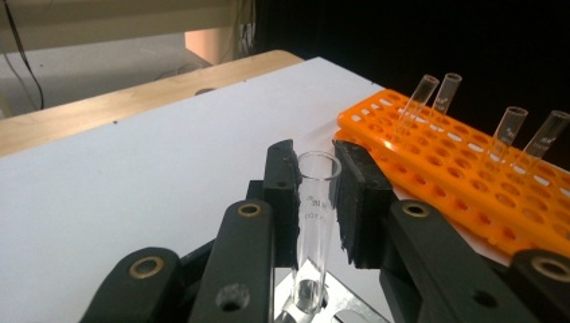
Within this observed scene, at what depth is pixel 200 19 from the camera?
1.580 meters

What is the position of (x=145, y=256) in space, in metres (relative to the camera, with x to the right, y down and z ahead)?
(-0.030, 0.020, 0.062)

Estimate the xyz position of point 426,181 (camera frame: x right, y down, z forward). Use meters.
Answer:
(0.146, 0.020, 0.300)

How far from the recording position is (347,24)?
117.3 centimetres

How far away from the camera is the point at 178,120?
1.178 feet

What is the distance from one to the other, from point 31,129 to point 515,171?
532 mm

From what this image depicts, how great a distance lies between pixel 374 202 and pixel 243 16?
5.784ft

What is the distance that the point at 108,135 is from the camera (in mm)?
319

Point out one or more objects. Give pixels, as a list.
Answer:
- clear test tube (316, 222)

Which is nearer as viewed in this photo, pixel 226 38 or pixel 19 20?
pixel 19 20

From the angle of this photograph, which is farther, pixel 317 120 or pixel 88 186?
pixel 317 120

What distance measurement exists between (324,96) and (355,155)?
0.377 meters

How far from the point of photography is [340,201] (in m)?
0.096

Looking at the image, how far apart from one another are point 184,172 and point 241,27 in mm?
1586

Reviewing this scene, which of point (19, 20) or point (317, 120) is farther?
point (19, 20)

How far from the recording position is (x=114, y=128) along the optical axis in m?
0.330

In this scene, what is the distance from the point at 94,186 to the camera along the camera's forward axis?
265 mm

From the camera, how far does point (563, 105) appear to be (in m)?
0.769
